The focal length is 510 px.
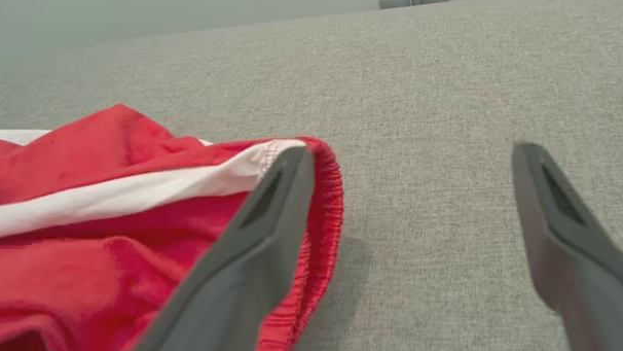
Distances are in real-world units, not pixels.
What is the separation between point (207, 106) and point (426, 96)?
140 mm

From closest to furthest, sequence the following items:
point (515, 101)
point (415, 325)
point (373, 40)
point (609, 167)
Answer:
point (415, 325) → point (609, 167) → point (515, 101) → point (373, 40)

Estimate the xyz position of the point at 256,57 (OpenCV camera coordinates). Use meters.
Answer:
(-0.039, -0.086, 0.373)

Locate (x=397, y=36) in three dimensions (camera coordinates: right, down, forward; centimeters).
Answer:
(6.1, -9.8, 34.8)

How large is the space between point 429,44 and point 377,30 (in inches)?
2.12

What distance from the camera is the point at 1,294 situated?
174mm

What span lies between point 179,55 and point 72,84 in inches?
3.24

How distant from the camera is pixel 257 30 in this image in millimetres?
421

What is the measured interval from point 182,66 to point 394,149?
202 millimetres

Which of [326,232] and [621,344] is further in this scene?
[326,232]

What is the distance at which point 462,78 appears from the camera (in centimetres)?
28.5

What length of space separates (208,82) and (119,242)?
0.622 feet

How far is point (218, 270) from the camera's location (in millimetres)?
84

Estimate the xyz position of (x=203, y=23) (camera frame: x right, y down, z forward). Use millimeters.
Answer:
(-162, -231, 782)

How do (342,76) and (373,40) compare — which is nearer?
(342,76)

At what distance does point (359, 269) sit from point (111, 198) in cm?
9.7

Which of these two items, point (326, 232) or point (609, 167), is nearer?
point (326, 232)

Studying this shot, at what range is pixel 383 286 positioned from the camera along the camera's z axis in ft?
0.666

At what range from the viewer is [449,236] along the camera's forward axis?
0.210 meters

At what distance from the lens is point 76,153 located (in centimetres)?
26.5

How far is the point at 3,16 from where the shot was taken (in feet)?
2.739

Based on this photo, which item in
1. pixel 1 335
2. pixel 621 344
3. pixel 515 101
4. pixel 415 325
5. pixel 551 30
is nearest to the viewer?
pixel 621 344

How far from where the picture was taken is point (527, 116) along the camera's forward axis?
246 millimetres
